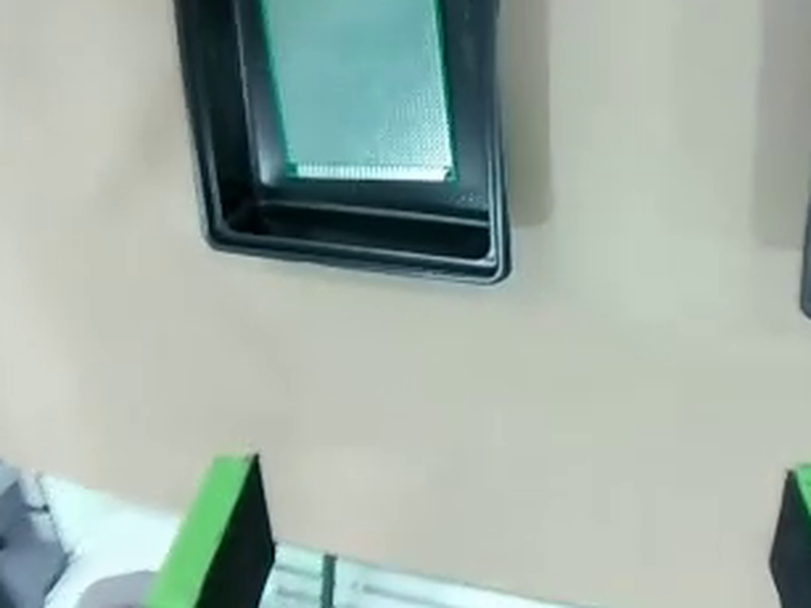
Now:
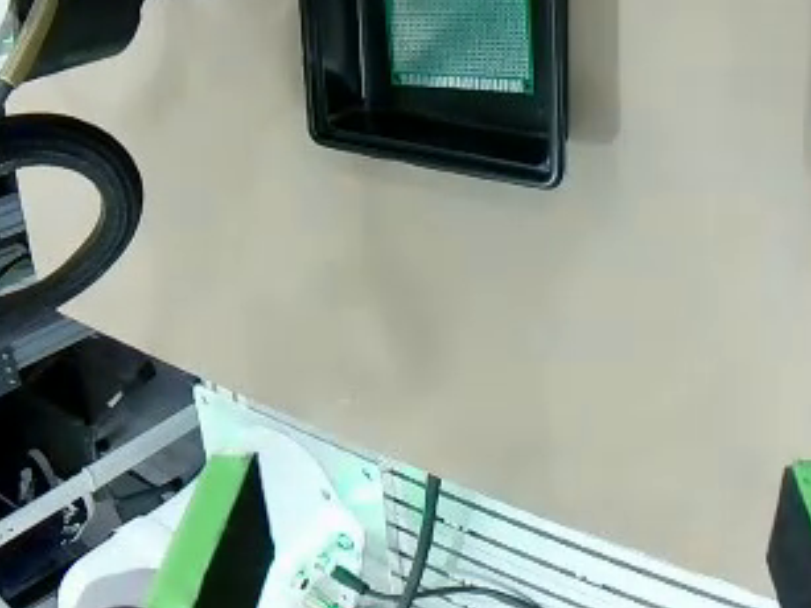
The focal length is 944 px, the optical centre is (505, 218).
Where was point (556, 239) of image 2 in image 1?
[486, 324]
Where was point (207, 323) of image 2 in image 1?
[82, 431]
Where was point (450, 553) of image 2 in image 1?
out of view
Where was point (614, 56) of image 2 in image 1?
[546, 139]
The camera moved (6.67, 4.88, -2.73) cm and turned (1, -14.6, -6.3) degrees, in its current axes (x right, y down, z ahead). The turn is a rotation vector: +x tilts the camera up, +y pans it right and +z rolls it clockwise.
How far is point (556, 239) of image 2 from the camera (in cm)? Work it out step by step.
Match in image 1: (486, 324)
Lens distortion: small
With the camera's turn undone = (486, 324) rotated by (-1, 14.6, 6.3) degrees = (717, 355)
Parallax in x = 717 - 556 = 161 px
Pixels from centre = 717 - 505 = 212 px
Depth = (focal length * move right - pixels from centre * move ahead) / parallax = (944 * 6.67 - 212 * (-2.73)) / 161 = (6296.48 - (-578.76)) / 161 = 6875.24 / 161 = 42.7 cm
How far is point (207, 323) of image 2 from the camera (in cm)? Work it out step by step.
Match in image 1: (82, 431)
Lens distortion: too large to triangulate
Depth ~ 60.1 cm
